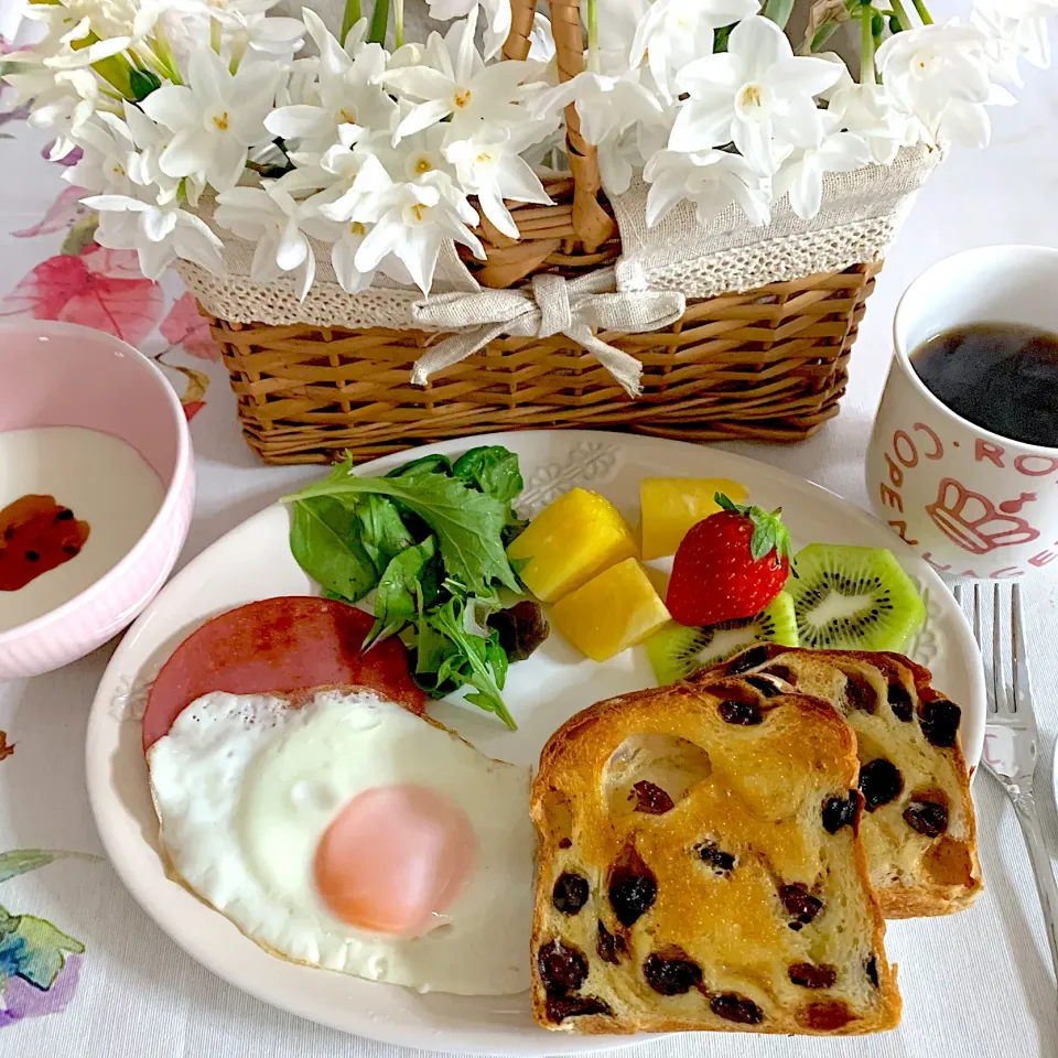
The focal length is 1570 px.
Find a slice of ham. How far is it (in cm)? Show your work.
Position in the image: (278, 659)
Endpoints: (159, 672), (401, 644)
Size in pixels = sqrt((401 - 159)^2 + (672 - 644)^2) = 244 px
Actual size ≈ 7.1 cm
Distance from the camera = focal length * actual size / size in pixels = 1570 * 7.1 / 244 = 45.7 cm
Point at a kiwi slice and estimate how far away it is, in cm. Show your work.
Position in the image: (719, 640)
Endpoints: (650, 661), (794, 616)
Size in pixels = sqrt((794 - 650)^2 + (661 - 616)^2) = 151 px
Actual size ≈ 4.4 cm
Distance from the camera = focal length * actual size / size in pixels = 1570 * 4.4 / 151 = 45.7 cm
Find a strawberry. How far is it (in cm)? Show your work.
Position in the image: (729, 565)
Endpoints: (675, 618), (780, 511)
Size in pixels = sqrt((780 - 675)^2 + (618 - 511)^2) = 150 px
Actual size ≈ 4.3 cm
Distance from the camera = focal length * actual size / size in pixels = 1570 * 4.3 / 150 = 45.0 cm
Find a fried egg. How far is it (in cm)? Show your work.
Position in the image: (353, 837)
Endpoints: (151, 747), (528, 919)
Size in pixels = sqrt((528 - 151)^2 + (919 - 747)^2) = 414 px
Actual size ≈ 11.2 cm
Distance from the camera = focal length * actual size / size in pixels = 1570 * 11.2 / 414 = 42.5 cm
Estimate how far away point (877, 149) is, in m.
0.396
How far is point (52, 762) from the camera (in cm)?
45.5
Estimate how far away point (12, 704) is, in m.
0.465
